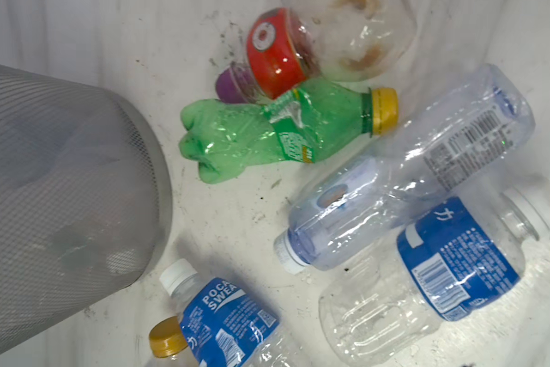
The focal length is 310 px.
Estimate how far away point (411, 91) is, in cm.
22.6
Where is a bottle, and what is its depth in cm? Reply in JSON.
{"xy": [477, 121], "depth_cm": 16.6}
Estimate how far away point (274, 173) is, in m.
0.28
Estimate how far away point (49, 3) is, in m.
0.35
